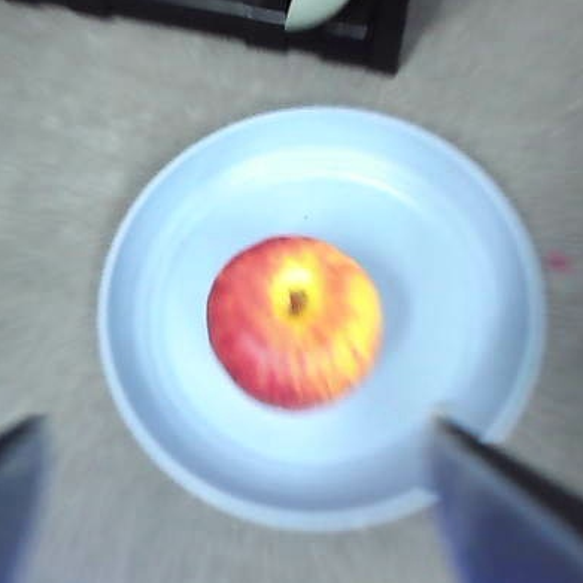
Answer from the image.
### Hey, can you tell me if the apple is narrower than 20 centimeters?
Yes

### What should the robot do to move the blue plate near <358, 181> to where the apple near <295, 319> is? Give the distances along the camera's left/right, up/down and forward/back. [cm] A rough figure will do.
4 to the left; 7 down; 9 back

